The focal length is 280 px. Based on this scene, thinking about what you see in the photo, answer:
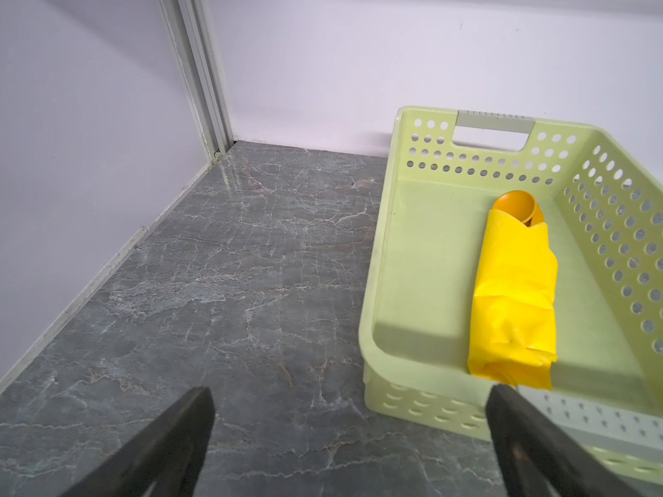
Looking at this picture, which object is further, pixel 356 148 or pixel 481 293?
pixel 356 148

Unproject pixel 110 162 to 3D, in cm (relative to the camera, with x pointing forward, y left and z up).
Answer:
(29.4, 22.3, 8.2)

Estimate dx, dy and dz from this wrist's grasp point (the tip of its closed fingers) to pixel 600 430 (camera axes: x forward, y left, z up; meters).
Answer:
(0.003, -0.094, -0.012)

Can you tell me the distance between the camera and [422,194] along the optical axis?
0.333 metres

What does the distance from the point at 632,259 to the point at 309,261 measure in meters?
0.268

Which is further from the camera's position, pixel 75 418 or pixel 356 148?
pixel 356 148

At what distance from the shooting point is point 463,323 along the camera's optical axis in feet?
0.719

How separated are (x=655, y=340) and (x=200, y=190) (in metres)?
0.442

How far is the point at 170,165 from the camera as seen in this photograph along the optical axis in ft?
1.210

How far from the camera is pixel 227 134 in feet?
1.499

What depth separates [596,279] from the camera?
0.241 metres

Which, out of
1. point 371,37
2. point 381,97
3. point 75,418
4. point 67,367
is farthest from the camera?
point 381,97

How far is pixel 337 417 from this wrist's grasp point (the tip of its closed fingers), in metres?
0.100

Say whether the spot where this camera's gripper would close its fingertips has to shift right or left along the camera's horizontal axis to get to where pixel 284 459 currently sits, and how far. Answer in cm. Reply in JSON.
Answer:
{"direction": "left", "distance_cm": 3.1}

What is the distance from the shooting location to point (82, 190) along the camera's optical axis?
269 millimetres

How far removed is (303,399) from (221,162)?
325 mm

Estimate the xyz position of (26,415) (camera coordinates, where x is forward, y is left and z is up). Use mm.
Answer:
(187, 190, -98)

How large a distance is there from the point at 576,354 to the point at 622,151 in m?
0.182

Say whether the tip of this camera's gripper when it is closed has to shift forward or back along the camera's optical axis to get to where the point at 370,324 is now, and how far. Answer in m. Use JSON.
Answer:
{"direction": "forward", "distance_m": 0.033}

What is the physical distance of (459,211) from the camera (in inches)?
12.17

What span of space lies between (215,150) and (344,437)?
0.421 meters

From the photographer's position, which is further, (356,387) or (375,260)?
(356,387)

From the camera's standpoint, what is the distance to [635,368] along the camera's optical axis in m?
0.189

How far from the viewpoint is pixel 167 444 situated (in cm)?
7.6

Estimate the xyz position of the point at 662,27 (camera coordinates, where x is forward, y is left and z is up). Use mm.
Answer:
(281, -358, 224)

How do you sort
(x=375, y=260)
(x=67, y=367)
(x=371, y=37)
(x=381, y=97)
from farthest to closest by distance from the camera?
(x=381, y=97) → (x=371, y=37) → (x=67, y=367) → (x=375, y=260)

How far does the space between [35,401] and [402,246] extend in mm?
291
